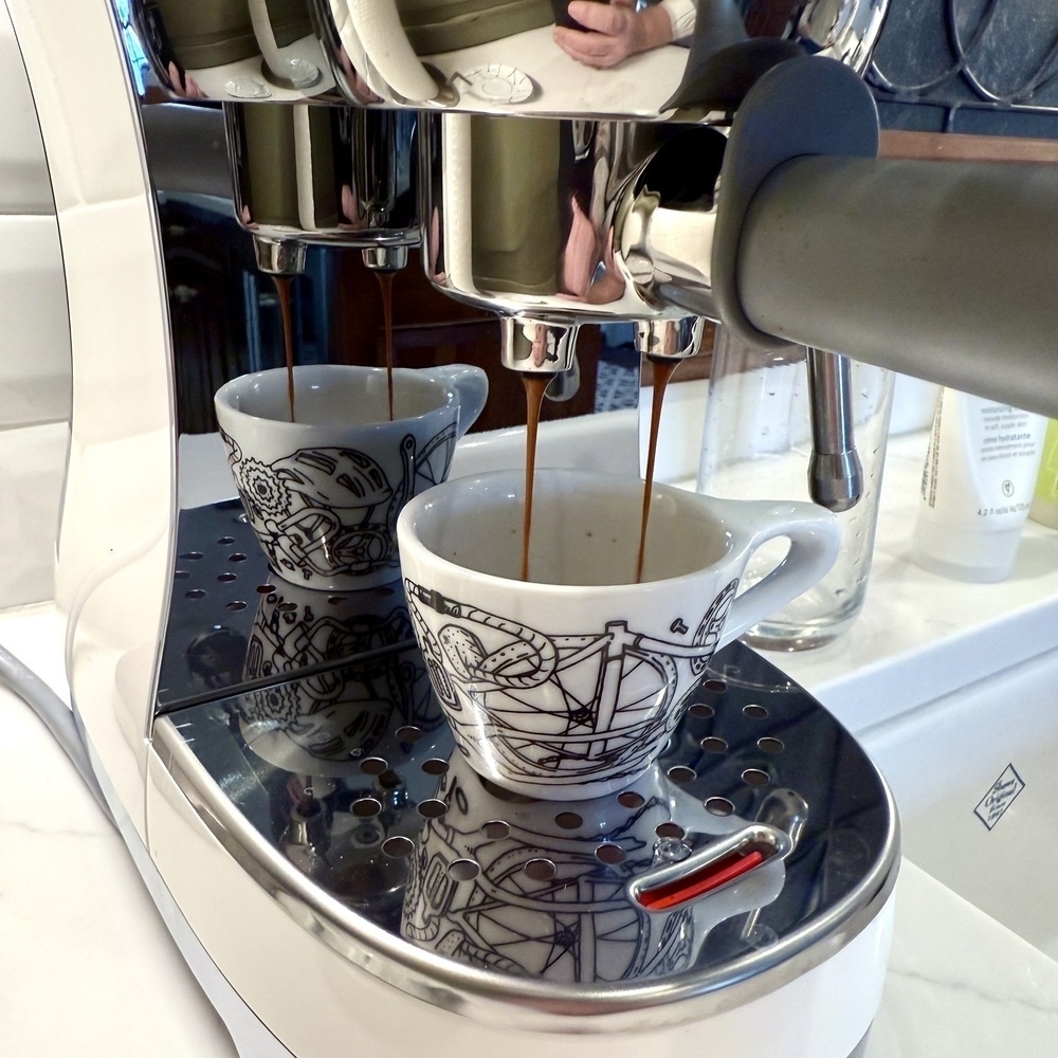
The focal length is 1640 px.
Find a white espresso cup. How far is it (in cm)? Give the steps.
Location: (584, 616)
Edge pixels: (429, 667), (835, 533)
Apparent size = √((835 − 429)² + (667 − 533)²) = 428 px
Physical size ≈ 10.2 cm
Distance = focal length × physical size ÷ apparent size = 1640 × 10.2 ÷ 428 = 39.1 cm
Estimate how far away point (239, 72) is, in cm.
36.3
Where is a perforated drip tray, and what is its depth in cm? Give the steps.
Location: (547, 867)
Edge pixels: (177, 777), (891, 861)
Apparent size = √((891 − 177)² + (861 − 777)²) = 719 px
Physical size ≈ 17.4 cm
Distance = focal length × physical size ÷ apparent size = 1640 × 17.4 ÷ 719 = 39.7 cm
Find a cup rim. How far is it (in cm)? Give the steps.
Location: (562, 590)
Edge pixels: (397, 530), (736, 546)
Apparent size = √((736 − 397)² + (546 − 530)²) = 339 px
Physical size ≈ 8.0 cm
Distance = focal length × physical size ÷ apparent size = 1640 × 8.0 ÷ 339 = 38.7 cm
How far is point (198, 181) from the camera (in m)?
0.405
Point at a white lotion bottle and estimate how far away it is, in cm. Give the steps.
Location: (976, 487)
Edge pixels: (961, 580), (992, 400)
Apparent size = √((992 − 961)² + (580 − 400)²) = 183 px
Physical size ≈ 7.5 cm
Distance = focal length × physical size ÷ apparent size = 1640 × 7.5 ÷ 183 = 67.2 cm
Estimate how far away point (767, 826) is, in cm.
39.8
